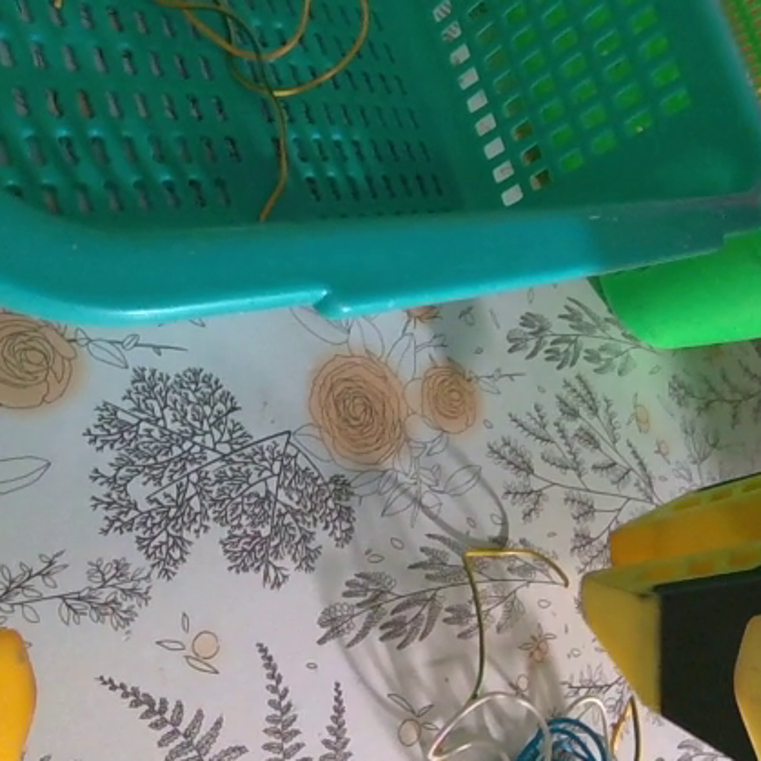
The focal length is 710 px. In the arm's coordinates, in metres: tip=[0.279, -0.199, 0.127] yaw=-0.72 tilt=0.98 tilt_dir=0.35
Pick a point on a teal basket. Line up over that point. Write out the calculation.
Teal basket: at (538, 122)
Where the gripper would land: (128, 668)
Offset right in the image ≈ 0.121 m
Offset up in the image ≈ 0.198 m
Image right, in the arm's axes = (cos(yaw), sin(yaw)) = (cos(-0.72), sin(-0.72)) = (0.752, -0.659)
Image up, in the arm's axes = (-sin(yaw), cos(yaw)) = (0.659, 0.752)
Move = offset right × image right + offset up × image up = 0.121 × (0.752, -0.659) + 0.198 × (0.659, 0.752) = (0.221, 0.069) m
Goal = tip + move = (0.279, -0.199) + (0.221, 0.069) = (0.500, -0.130) m
Length of the move = √(0.221² + 0.069²) = 0.232 m
Lined up before moving (within 0.02 m)? 0.232 ≥ 0.02, so no
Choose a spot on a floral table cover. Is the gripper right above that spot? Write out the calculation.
Floral table cover: at (220, 516)
Where the gripper would land: (128, 668)
Offset right in the image ≈ 0.021 m
Offset up in the image ≈ 0.041 m
Image right, in the arm's axes = (cos(yaw), sin(yaw)) = (cos(-0.72), sin(-0.72)) = (0.752, -0.659)
Image up, in the arm's axes = (-sin(yaw), cos(yaw)) = (0.659, 0.752)
Move = offset right × image right + offset up × image up = 0.021 × (0.752, -0.659) + 0.041 × (0.659, 0.752) = (0.043, 0.017) m
Goal = tip + move = (0.279, -0.199) + (0.043, 0.017) = (0.322, -0.182) m
Length of the move = √(0.043² + 0.017²) = 0.046 m
Lined up (within 0.02 m)? 0.046 ≥ 0.02, so no
